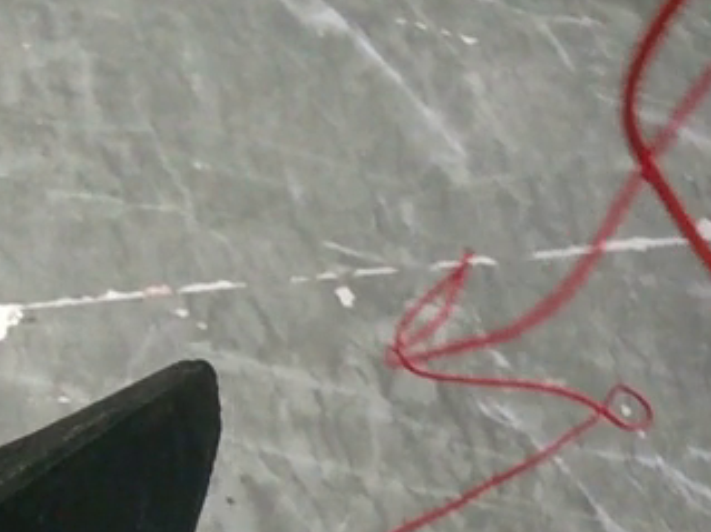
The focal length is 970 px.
The distance from the camera to the point at [161, 154] is 39.5 cm.
The point at [565, 421] has a depth from the camera of 37.9 cm.
The camera depth at the point at [172, 461] is 13.7 cm.
The distance between the camera and the point at [665, 323] comes out to 39.5 cm.
From the point at [161, 154] to the point at [172, 461] it is 27.2 cm.
The real-world distance between the point at [565, 421] and the point at [319, 230] is approximately 12.4 cm.
Along the camera's viewing axis, the point at [41, 174] is 38.9 cm out.
